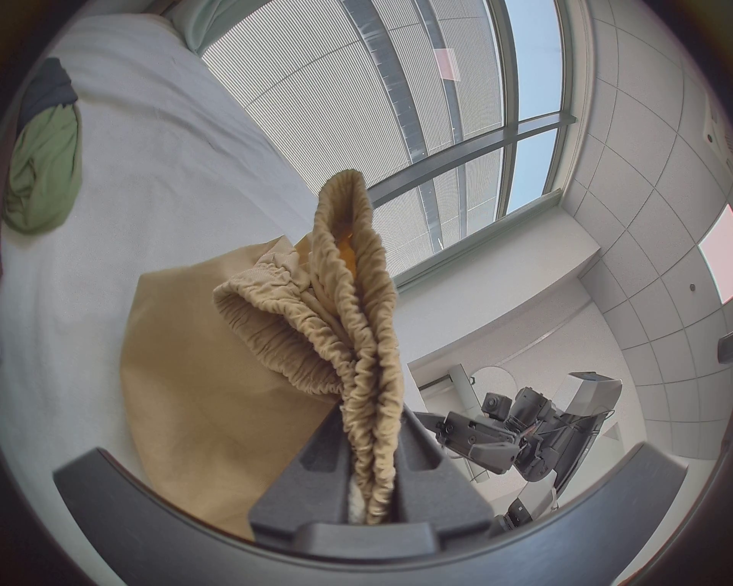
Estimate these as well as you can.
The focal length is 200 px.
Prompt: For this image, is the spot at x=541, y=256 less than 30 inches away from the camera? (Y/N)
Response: N

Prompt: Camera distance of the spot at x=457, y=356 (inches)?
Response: approx. 91.0 inches

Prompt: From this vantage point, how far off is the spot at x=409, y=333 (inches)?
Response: approx. 79.9 inches

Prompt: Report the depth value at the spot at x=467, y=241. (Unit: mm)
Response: approx. 1944 millimeters

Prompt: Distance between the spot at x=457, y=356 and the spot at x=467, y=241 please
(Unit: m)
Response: approx. 1.401 meters

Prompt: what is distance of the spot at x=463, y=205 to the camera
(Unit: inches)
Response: approx. 66.7 inches

